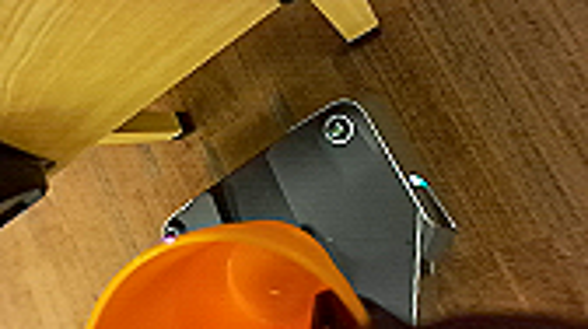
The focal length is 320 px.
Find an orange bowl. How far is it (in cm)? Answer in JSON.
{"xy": [229, 281], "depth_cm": 16.7}
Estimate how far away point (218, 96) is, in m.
1.04
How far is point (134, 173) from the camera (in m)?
1.30
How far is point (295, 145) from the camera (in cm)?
62.2
